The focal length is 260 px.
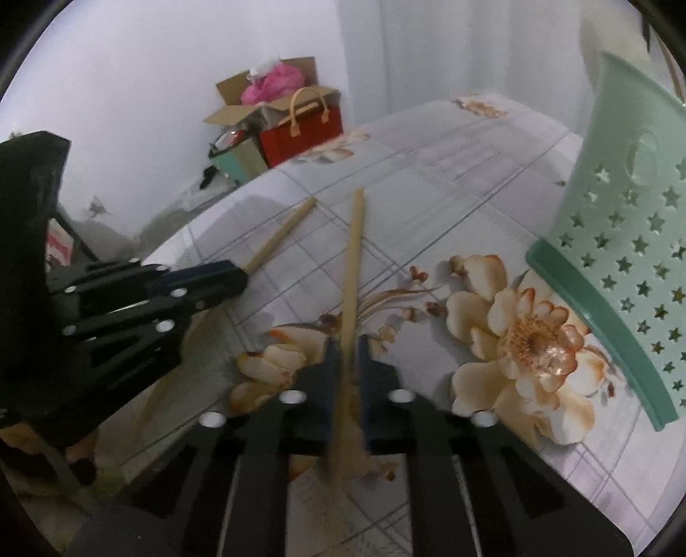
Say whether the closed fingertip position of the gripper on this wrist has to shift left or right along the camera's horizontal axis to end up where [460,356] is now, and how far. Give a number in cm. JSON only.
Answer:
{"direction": "right", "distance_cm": 5.3}

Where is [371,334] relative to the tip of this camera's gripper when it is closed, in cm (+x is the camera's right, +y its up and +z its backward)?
(1.0, 1.0, -0.3)

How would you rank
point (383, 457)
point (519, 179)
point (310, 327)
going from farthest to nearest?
point (519, 179), point (310, 327), point (383, 457)

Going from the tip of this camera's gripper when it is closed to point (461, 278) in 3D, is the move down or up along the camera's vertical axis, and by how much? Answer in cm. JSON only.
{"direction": "up", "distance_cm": 3.9}

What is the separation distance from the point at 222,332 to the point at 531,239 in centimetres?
21.2

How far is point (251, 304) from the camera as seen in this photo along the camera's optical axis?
5.86 inches

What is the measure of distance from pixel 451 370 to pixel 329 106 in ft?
3.501

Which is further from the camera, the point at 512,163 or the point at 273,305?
the point at 512,163

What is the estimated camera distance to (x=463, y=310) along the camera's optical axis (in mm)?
132

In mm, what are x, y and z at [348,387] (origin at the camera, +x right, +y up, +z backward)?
(-1, -50, -118)

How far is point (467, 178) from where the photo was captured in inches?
7.74

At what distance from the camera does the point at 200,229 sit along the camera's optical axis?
0.632 ft

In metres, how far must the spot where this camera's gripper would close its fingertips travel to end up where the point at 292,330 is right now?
0.035

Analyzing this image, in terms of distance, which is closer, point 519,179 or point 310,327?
point 310,327

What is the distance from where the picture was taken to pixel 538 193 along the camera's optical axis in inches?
7.15

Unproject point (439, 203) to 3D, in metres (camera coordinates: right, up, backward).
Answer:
(0.066, 0.058, -0.181)

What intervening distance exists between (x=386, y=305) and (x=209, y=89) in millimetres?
1380

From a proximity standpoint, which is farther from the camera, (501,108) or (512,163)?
(501,108)

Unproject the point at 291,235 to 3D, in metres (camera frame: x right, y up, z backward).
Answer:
(-0.040, 0.032, -0.176)

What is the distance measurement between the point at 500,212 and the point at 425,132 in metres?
0.141

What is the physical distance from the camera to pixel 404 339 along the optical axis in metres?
0.128

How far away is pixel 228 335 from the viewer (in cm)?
13.9

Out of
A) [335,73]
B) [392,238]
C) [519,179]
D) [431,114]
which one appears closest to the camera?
[392,238]

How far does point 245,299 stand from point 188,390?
66 millimetres

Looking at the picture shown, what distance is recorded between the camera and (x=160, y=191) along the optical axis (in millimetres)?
1039

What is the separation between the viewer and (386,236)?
0.167 meters

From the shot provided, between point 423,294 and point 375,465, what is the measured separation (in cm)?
9.1
